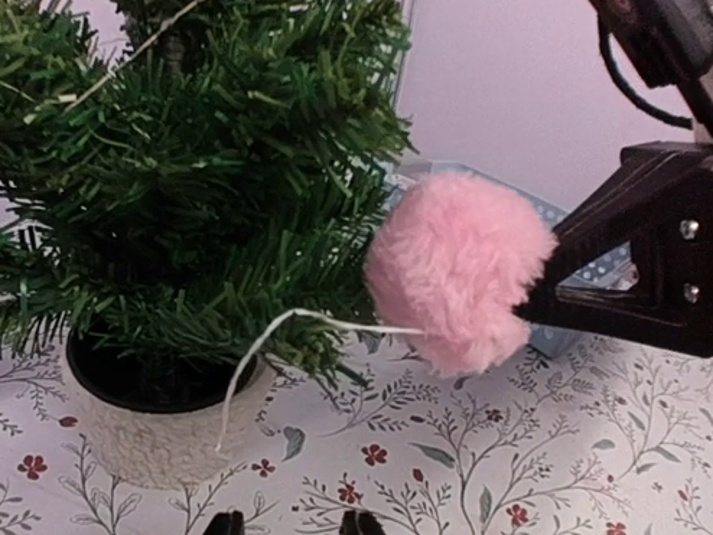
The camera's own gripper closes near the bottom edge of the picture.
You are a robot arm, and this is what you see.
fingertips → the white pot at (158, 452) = 137 mm
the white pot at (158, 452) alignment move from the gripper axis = 63 mm to the left, 74 mm down
